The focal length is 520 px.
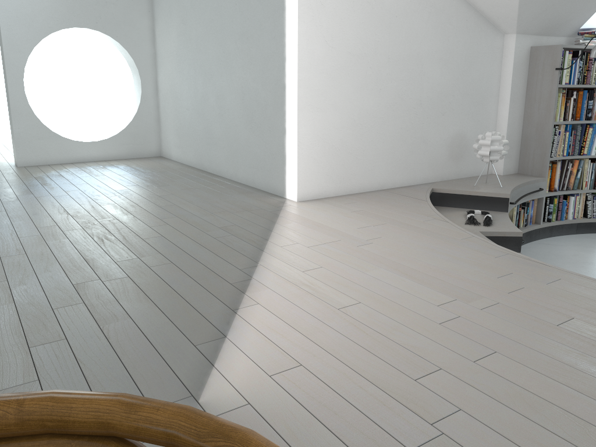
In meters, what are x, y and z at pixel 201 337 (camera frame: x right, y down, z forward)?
(-0.38, 0.51, 2.01)

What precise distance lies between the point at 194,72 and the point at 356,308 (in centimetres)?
425

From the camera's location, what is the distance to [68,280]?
259 centimetres

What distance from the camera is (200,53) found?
5.58 metres

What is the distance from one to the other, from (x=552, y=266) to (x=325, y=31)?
250cm

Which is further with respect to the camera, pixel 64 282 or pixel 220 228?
pixel 220 228

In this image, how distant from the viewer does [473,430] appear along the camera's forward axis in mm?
1477

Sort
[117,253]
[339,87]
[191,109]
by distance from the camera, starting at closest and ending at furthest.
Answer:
[117,253], [339,87], [191,109]

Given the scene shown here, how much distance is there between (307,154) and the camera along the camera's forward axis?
4308 mm

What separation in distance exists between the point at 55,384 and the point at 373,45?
371cm

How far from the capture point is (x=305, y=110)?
4.21 metres

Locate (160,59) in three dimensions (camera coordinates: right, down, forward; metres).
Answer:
(-1.76, -1.90, 6.61)

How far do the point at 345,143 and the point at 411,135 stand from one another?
0.80 metres

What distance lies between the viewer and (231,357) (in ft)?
6.13

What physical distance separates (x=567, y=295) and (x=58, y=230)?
3.08 m

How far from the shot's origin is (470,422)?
4.95 feet

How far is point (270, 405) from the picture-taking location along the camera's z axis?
159 cm

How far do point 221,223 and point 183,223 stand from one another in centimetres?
27

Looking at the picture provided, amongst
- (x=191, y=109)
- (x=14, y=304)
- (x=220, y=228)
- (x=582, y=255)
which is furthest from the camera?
(x=191, y=109)

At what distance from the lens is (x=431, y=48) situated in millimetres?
4858

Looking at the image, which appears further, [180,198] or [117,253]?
[180,198]

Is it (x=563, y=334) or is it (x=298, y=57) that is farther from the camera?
(x=298, y=57)

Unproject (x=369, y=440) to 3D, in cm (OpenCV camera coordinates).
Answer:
(20, 65, 143)
